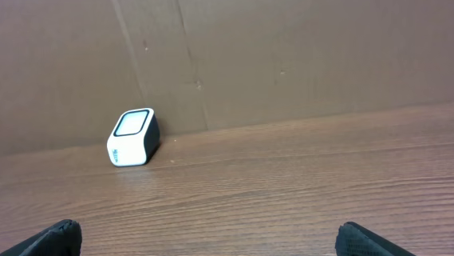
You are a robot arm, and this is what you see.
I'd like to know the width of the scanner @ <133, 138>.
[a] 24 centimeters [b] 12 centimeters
b
